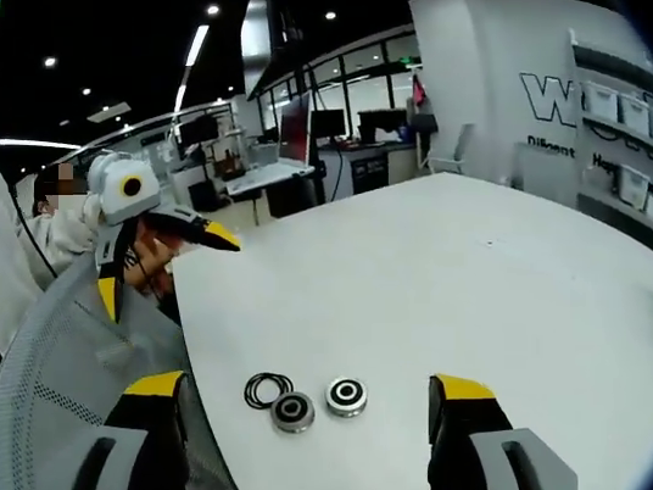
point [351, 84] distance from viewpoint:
301 cm
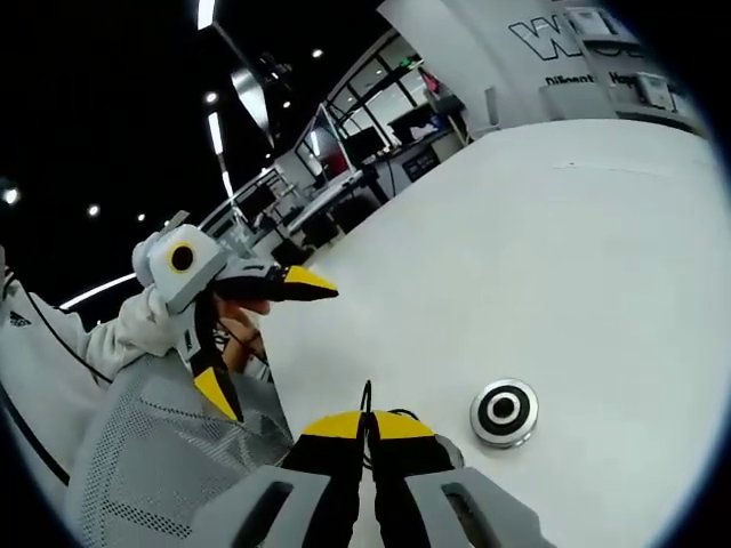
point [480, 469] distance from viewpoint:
10 cm
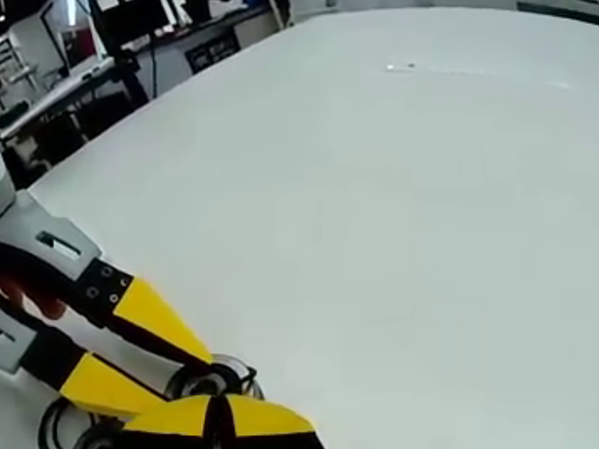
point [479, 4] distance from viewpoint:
137 cm
